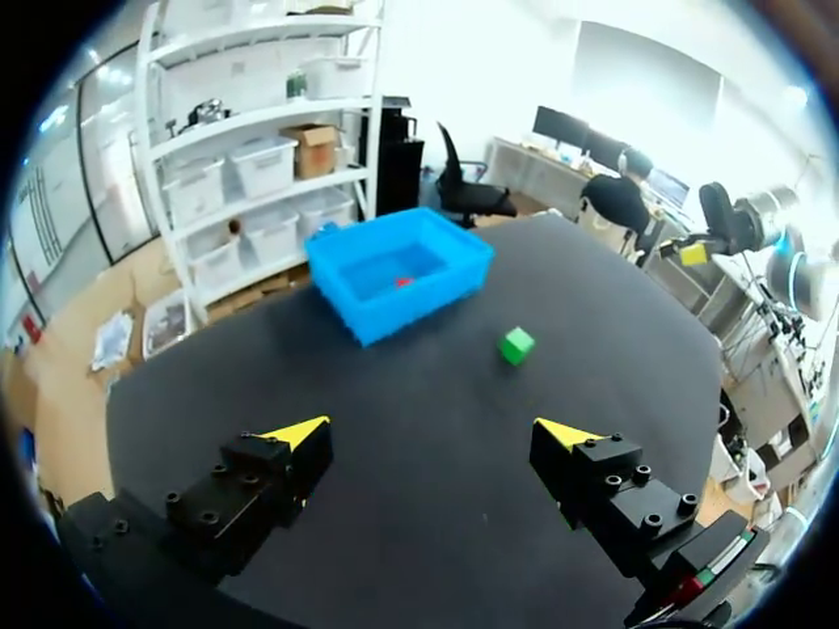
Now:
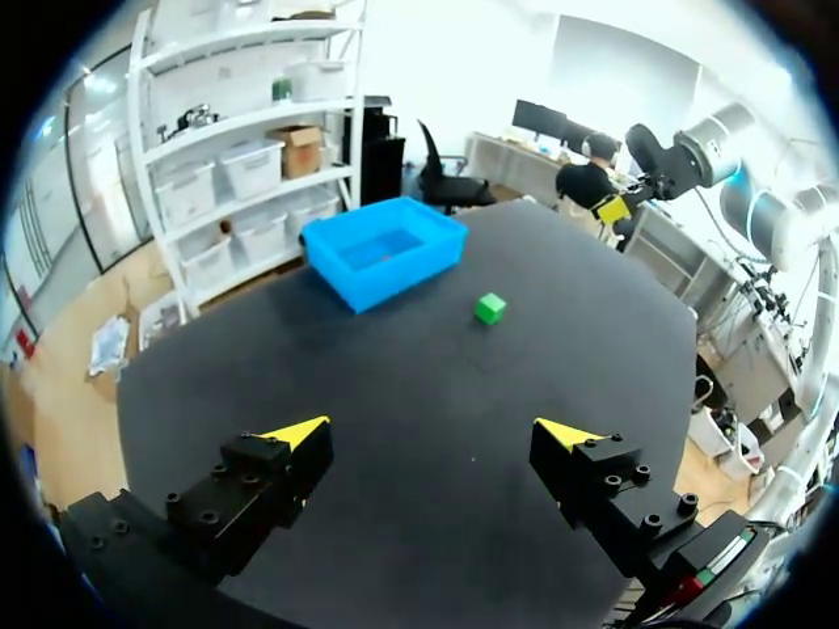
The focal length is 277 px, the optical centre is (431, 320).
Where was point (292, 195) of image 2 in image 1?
[305, 196]
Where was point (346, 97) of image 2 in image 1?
[364, 96]
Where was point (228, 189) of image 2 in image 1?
[238, 187]
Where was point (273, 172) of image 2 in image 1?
[285, 171]
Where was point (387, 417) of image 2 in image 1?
[393, 477]
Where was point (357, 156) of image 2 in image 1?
[373, 158]
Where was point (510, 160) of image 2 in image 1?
[530, 167]
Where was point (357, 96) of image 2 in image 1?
[375, 95]
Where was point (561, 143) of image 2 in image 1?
[583, 152]
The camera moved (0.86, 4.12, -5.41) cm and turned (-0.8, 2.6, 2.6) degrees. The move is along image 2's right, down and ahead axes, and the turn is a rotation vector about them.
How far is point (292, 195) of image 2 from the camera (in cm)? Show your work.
In image 1: (305, 196)
Lens distortion: too large to triangulate
Depth by eye ≈ 142.2 cm
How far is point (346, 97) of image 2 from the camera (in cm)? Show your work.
In image 1: (364, 96)
Lens distortion: too large to triangulate
Depth by eye ≈ 106.6 cm
